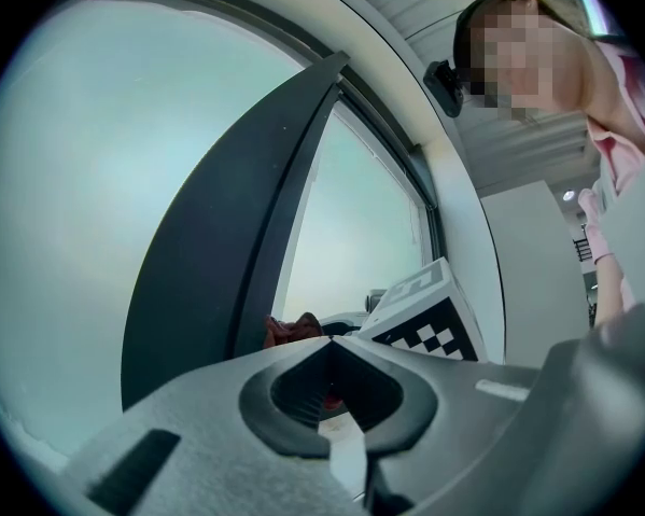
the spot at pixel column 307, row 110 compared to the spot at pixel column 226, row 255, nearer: The spot at pixel column 226, row 255
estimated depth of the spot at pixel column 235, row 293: 118 mm
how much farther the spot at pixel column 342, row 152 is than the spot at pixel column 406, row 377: 410 mm
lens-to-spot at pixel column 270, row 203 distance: 154 mm
